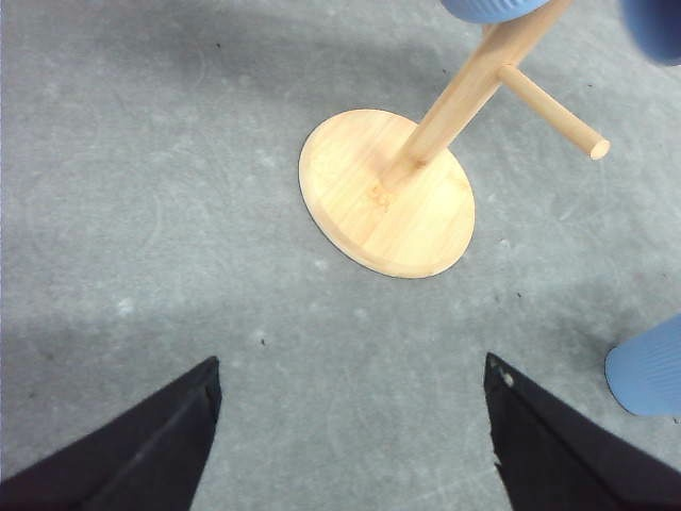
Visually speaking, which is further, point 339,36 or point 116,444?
point 339,36

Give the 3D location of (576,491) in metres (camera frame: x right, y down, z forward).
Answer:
(0.038, 0.040, 0.082)

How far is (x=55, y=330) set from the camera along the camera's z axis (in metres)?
0.26

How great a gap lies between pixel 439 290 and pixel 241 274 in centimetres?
15.1

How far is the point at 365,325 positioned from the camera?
13.04 inches

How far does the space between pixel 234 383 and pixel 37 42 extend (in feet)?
0.88

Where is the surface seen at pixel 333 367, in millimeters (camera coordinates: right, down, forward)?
(-13, 72, 309)

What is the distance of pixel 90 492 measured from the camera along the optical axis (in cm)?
7.2

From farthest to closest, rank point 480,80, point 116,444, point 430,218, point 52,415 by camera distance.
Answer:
point 430,218 → point 480,80 → point 52,415 → point 116,444

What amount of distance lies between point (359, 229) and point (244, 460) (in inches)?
6.64

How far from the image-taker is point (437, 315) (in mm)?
358

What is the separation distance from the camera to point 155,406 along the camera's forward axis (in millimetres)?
98

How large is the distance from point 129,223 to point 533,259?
1.057ft

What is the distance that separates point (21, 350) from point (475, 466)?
0.27 m

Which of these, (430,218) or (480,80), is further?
(430,218)

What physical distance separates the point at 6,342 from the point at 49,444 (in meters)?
0.06

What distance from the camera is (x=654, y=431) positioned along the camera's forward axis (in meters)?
0.39

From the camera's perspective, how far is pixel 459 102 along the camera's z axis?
29.7 centimetres

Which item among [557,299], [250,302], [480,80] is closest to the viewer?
[480,80]

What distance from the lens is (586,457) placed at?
8.1cm

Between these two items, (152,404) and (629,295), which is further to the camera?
(629,295)

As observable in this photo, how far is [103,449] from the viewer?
83mm

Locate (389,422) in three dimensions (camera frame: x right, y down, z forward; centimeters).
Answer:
(2.3, 10.6, 30.8)
